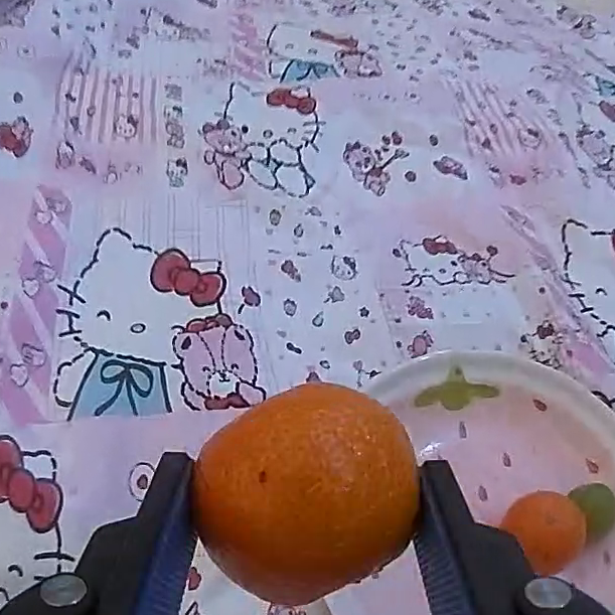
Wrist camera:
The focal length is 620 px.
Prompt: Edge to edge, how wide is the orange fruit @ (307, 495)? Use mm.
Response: 41 mm

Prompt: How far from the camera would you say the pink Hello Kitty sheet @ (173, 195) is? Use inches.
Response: That's 15.6 in.

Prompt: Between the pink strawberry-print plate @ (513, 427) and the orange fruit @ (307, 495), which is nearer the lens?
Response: The orange fruit is in front.

